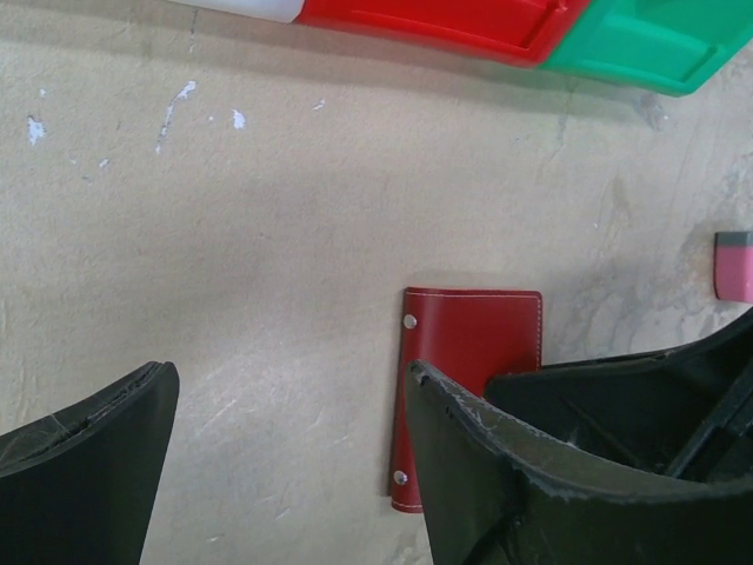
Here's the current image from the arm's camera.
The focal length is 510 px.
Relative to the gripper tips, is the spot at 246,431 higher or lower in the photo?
In the photo, the spot at 246,431 appears lower than the gripper tips.
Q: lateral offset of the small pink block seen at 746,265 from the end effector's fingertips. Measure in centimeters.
Taken left-right from the claw, the small pink block seen at 746,265 is located 30.7 cm right.
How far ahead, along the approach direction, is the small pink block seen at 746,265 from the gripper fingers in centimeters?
Projected onto the approach axis, the distance from the fingertips to the small pink block seen at 746,265 comes to 16.3 cm.
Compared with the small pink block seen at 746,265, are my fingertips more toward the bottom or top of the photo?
The fingertips are closer to the bottom edge than the small pink block seen at 746,265.
